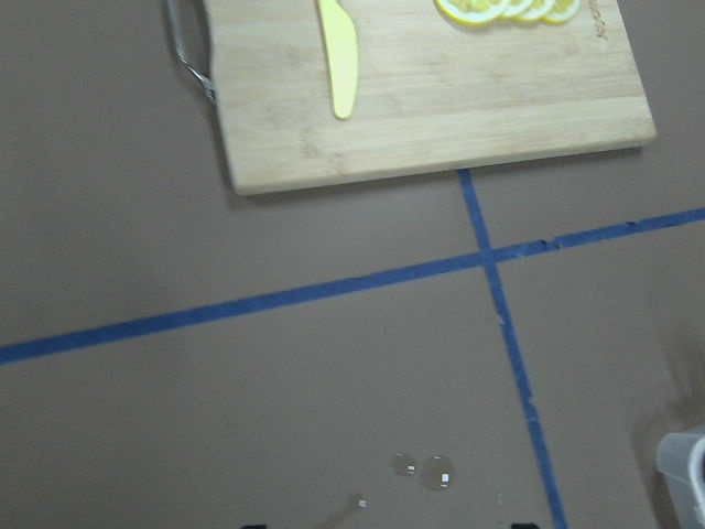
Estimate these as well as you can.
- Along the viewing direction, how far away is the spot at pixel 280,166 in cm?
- 32.9 cm or so.
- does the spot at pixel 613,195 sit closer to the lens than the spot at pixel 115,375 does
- No.
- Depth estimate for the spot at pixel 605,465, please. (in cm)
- Approximately 36.6 cm.
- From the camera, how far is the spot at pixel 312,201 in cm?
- It's about 34.6 cm away.
